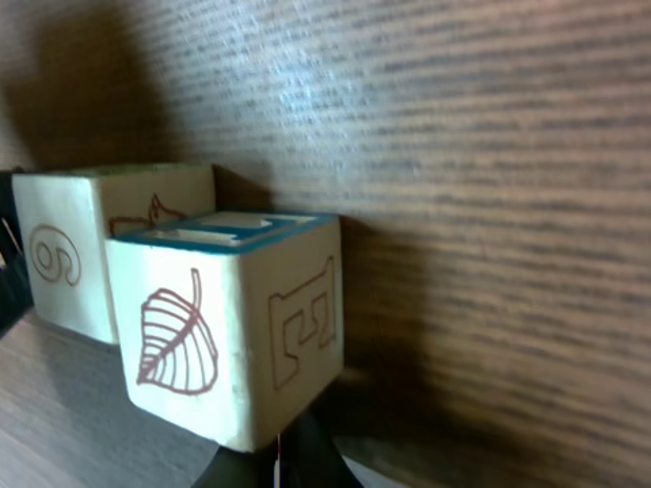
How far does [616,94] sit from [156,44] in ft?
0.278

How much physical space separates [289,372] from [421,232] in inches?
1.22

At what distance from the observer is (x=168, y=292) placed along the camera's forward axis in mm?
62

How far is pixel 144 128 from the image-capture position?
0.329 ft

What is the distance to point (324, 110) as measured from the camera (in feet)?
0.254

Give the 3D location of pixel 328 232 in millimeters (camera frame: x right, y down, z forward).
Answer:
(0, -2, 76)

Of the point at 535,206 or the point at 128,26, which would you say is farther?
the point at 128,26

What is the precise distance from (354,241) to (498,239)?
0.024 metres

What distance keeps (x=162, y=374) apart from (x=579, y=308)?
0.063 metres

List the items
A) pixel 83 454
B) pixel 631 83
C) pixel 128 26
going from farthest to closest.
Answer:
pixel 83 454, pixel 128 26, pixel 631 83

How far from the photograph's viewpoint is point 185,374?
0.064m

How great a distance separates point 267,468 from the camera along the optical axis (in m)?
0.062

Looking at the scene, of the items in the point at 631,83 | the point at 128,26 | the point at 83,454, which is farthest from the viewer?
the point at 83,454

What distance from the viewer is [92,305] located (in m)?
0.074

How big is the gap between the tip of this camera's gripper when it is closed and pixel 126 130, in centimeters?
7.4

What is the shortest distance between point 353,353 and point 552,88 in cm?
5.4

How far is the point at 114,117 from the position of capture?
10.5 cm

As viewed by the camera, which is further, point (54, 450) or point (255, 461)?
point (54, 450)

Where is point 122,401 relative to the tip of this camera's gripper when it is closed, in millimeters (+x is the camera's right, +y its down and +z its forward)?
(-53, 15, 37)

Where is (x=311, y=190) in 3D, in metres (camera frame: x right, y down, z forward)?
(-0.003, -0.010, 0.082)

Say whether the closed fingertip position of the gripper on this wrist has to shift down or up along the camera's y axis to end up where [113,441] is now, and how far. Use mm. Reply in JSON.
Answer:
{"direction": "down", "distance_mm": 32}

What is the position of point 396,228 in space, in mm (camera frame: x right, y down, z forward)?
(12, -3, 76)

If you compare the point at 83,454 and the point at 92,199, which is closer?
the point at 92,199

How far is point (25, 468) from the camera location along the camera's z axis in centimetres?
18.7

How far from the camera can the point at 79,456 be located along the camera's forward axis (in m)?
0.155

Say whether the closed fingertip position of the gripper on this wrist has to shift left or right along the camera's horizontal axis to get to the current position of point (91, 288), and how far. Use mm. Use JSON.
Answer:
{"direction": "left", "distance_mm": 31}
